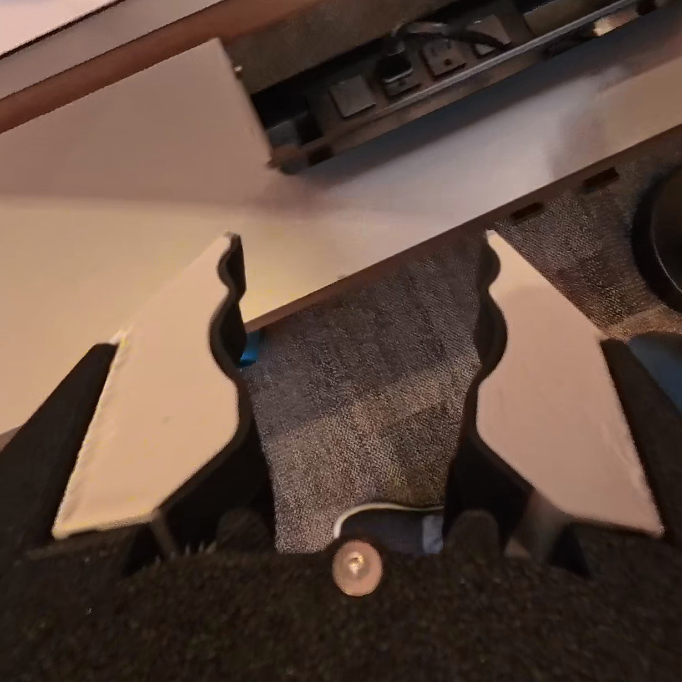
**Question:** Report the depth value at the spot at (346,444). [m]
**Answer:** Maybe 1.026 metres.

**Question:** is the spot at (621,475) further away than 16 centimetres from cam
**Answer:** no

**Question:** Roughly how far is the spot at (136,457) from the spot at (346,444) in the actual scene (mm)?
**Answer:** ~975 millimetres

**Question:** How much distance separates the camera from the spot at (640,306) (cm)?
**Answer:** The depth is 95.3 centimetres.

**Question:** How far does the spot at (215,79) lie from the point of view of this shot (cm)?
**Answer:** Roughly 23.7 centimetres.

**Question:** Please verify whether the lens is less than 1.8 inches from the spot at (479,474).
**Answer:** no

